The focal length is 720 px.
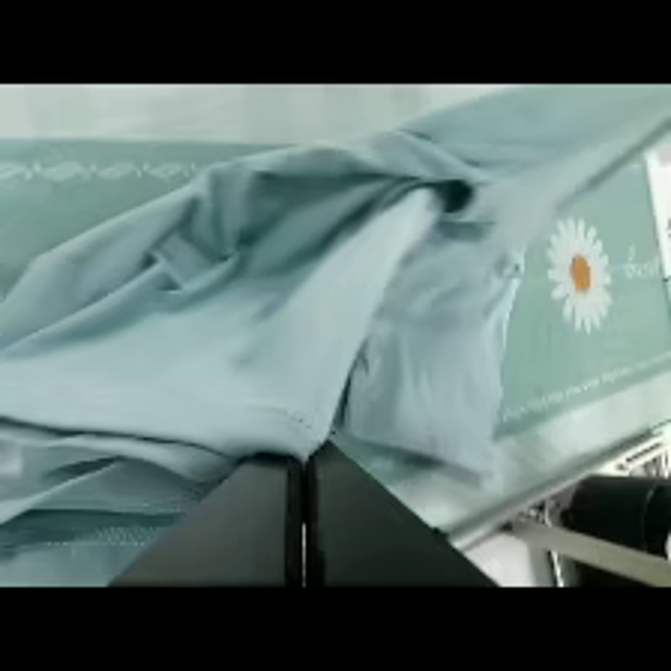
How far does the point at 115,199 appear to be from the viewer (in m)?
0.45

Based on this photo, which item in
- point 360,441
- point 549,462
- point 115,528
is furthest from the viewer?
point 549,462

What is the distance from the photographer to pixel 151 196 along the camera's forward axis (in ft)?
1.52

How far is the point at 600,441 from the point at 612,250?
21.7 cm

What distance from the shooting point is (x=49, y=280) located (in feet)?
1.31

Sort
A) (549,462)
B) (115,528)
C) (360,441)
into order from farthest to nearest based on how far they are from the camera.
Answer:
1. (549,462)
2. (360,441)
3. (115,528)

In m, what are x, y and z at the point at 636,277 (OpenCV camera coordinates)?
(0.373, -0.081, 0.828)

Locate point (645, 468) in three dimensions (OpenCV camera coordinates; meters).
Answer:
(0.362, 0.133, 0.783)

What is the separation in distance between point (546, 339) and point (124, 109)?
0.45 metres

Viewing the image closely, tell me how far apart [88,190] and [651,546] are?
516mm

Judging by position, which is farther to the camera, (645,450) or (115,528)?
(645,450)

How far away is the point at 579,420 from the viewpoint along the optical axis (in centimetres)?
72.6

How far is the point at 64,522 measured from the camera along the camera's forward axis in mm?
402

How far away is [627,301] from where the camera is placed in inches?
31.91

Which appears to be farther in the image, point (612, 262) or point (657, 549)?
point (612, 262)

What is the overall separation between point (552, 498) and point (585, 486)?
4.5 centimetres

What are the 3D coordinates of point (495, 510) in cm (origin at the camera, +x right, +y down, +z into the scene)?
(15.8, 14.2, 62.2)

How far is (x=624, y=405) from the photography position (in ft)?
2.56

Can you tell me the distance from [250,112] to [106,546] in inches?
12.34

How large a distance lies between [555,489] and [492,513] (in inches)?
3.37

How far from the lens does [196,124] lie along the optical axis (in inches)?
19.40

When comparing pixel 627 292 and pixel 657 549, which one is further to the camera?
pixel 627 292

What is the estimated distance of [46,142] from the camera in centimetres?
42.8
